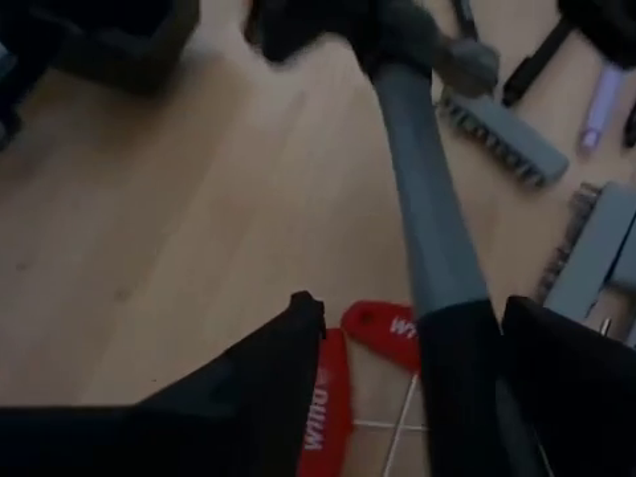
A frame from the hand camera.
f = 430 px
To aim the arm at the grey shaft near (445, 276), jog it 0.7 cm to the right and 1.3 cm up.
